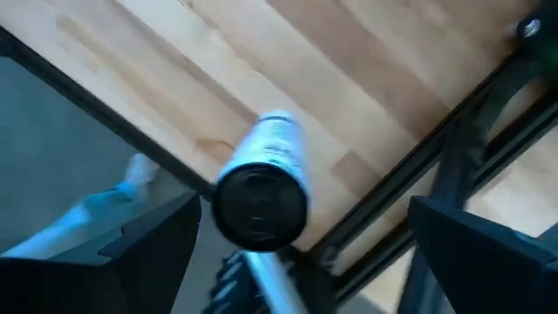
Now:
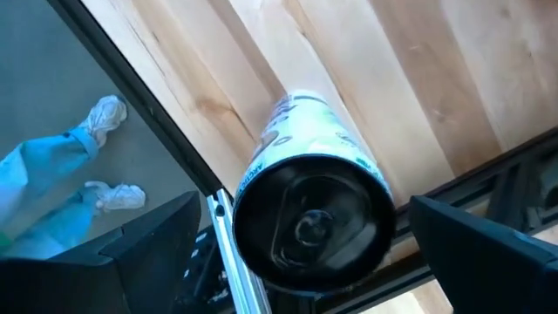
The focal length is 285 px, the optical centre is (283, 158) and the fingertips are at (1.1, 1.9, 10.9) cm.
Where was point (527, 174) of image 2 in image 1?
[466, 124]
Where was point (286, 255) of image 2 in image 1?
[250, 229]
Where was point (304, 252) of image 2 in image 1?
[260, 225]
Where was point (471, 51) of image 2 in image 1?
[391, 39]
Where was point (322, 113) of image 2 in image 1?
[270, 130]
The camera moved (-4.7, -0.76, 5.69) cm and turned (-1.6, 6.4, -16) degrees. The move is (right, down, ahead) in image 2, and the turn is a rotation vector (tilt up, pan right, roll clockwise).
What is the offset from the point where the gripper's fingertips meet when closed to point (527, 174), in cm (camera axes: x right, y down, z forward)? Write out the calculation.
Match in image 1: (466, 124)
Lens distortion: small
Without the rotation = (466, 124) rotated by (1.6, -6.4, 16) degrees = (428, 163)
Parallax in x = 428 - 527 = -99 px
Pixels from centre = 428 - 283 = 145 px
Depth = (focal length * move right - pixels from centre * move ahead) / parallax = (285 * (-4.7) - 145 * 5.69) / (-99) = (-1339.5 - 825.05) / (-99) = -2164.55 / (-99) = 21.9 cm
Right of the camera: about 19.0 cm
Down from the camera: about 1.2 cm
From the fingertips = (right, down, depth) - fingertips = (19.0, 1.2, 21.9) - (1.1, 1.9, 10.9) = (17.9, -0.7, 11.0) cm
Is that point where the fingertips would close? no
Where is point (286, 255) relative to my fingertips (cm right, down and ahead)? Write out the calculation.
Match in image 1: (250, 229)
Lens distortion: small
Without the rotation = (250, 229) rotated by (1.6, -6.4, 16) degrees = (200, 206)
Parallax in x = 200 - 286 = -86 px
Pixels from centre = 200 - 283 = -83 px
Depth = (focal length * move right - pixels from centre * move ahead) / parallax = (285 * (-4.7) - (-83) * 5.69) / (-86) = (-1339.5 - (-472.27)) / (-86) = -867.23 / (-86) = 10.1 cm
Right of the camera = (x - centre x) * depth / focal length = (286 - 283) * 10.1 / 285 = 0.1 cm
Down from the camera = (y - centre y) * depth / focal length = (255 - 158) * 10.1 / 285 = 3.4 cm
From the fingertips = (right, down, depth) - fingertips = (0.1, 3.4, 10.1) - (1.1, 1.9, 10.9) = (-1.0, 1.5, -0.8) cm
Is that point where the fingertips would close? maybe
